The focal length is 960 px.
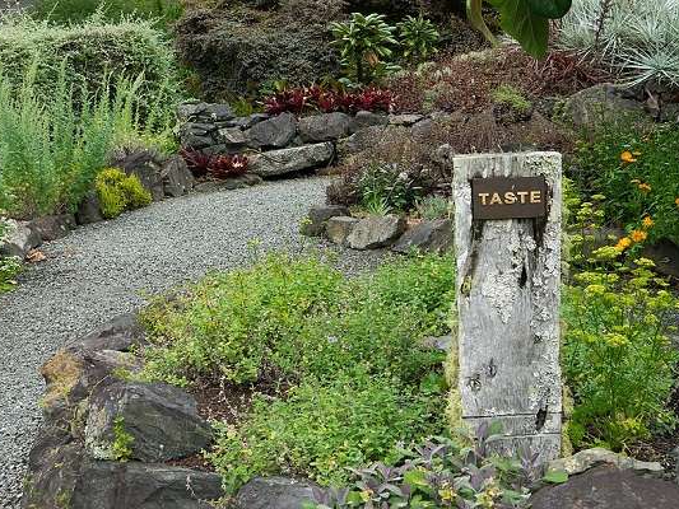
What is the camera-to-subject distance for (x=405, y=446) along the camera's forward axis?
3.41 metres

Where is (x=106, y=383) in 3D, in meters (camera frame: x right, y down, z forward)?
(-0.96, 0.53, 3.96)

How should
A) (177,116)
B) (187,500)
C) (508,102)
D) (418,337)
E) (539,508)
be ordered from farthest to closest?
1. (177,116)
2. (508,102)
3. (418,337)
4. (187,500)
5. (539,508)

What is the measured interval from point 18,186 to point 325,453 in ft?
19.9

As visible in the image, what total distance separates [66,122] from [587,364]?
728 cm

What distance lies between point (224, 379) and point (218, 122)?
26.2 feet

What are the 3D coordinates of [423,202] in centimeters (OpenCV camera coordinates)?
(68, -42, 774)

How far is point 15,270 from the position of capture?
7115mm

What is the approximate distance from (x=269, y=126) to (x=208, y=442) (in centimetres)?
820

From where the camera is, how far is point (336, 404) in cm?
356

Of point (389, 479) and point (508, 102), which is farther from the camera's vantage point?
point (508, 102)

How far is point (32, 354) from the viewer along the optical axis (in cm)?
570

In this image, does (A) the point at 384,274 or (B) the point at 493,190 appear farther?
(A) the point at 384,274

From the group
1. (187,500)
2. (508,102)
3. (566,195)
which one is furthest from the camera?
(508,102)

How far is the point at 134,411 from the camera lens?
3.56 m

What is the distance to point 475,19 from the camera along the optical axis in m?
1.44

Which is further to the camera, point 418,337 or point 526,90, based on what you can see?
point 526,90

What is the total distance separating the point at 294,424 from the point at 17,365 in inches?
107

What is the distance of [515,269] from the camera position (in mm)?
3119

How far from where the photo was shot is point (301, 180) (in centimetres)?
1109

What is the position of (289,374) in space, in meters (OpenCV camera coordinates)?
(-0.21, 0.51, 4.09)

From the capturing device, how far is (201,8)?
14297 millimetres

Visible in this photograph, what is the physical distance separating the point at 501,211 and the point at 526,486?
2.91 ft
